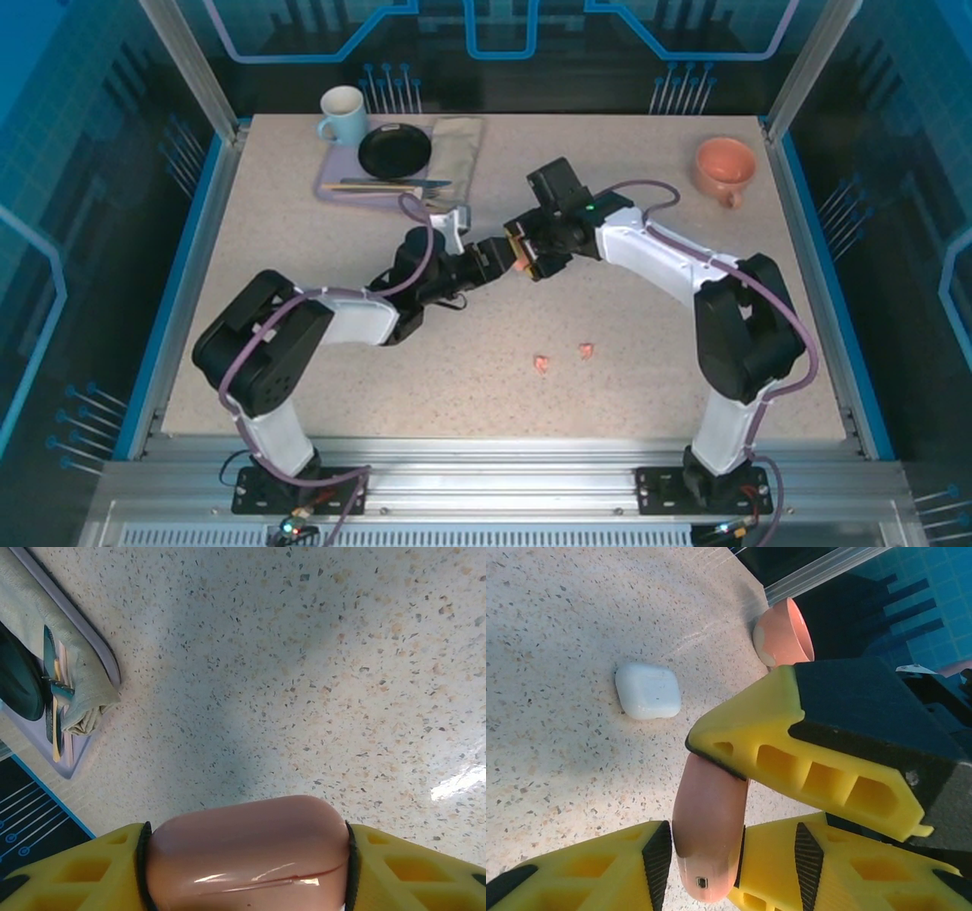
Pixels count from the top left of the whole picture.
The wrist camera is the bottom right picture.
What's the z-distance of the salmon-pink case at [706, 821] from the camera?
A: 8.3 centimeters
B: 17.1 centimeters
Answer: A
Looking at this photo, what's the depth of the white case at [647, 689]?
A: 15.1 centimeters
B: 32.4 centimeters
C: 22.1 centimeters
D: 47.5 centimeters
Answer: C
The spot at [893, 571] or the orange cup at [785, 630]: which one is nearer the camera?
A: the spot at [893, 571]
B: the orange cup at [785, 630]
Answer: B
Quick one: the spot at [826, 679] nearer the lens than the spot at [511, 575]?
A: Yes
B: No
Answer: A
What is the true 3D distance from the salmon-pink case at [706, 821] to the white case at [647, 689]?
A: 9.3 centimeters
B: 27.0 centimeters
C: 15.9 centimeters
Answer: C
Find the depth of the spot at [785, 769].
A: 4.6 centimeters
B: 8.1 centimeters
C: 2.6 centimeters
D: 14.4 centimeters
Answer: B
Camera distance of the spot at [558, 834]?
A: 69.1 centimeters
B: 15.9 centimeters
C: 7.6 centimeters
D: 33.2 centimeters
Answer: B
